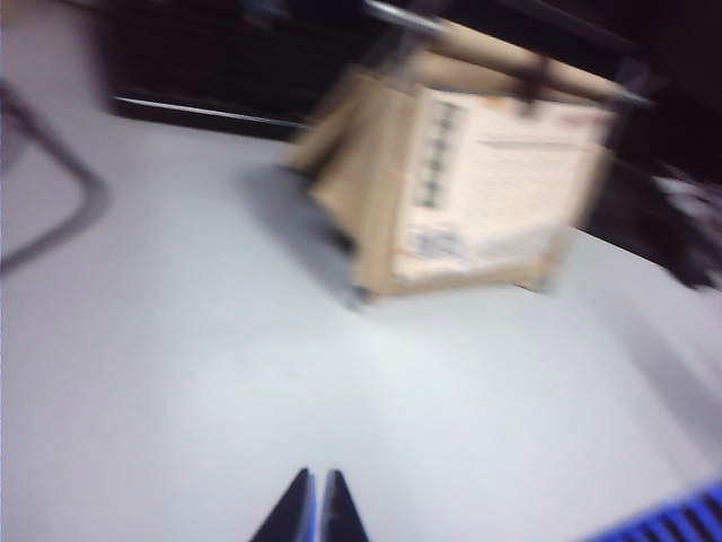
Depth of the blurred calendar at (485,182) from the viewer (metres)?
0.329 m
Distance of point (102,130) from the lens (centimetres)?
32.2 cm
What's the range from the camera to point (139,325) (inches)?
9.3 in
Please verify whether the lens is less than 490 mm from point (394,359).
yes
